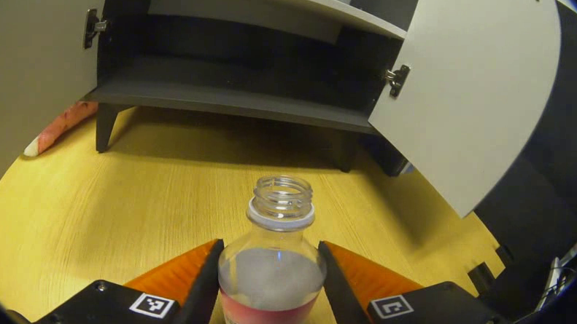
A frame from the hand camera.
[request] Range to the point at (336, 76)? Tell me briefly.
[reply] The z-distance from the camera to the point at (336, 76) is 501 mm.
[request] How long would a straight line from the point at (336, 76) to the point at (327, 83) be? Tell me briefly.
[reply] The distance of the point at (336, 76) from the point at (327, 83) is about 36 mm.
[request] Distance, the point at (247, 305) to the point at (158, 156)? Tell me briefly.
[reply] The point at (247, 305) and the point at (158, 156) are 303 mm apart.
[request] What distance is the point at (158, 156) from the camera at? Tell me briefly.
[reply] The distance from the camera to the point at (158, 156) is 320 mm.
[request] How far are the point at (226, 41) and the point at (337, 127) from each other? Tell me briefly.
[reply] The point at (226, 41) and the point at (337, 127) sit about 342 mm from each other.
